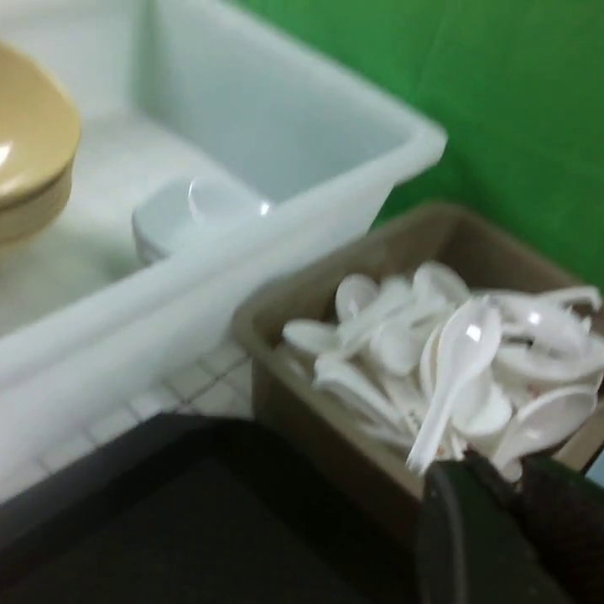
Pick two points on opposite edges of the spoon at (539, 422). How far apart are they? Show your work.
Actual size ≈ 3.3 cm
Opposite edges: (526, 406), (558, 444)
Size in the image = √((558 - 526)² + (444 - 406)²) = 50 px
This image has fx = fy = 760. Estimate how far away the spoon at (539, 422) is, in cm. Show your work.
Depth = focal length · actual size / size in the image = 760 · 3.3 / 50 = 50.2 cm
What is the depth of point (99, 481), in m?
0.483
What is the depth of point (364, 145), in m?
0.704
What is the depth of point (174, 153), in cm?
83.4
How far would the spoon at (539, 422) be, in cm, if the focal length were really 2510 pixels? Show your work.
Depth = focal length · actual size / size in the image = 2510 · 3.3 / 50 = 165.7 cm
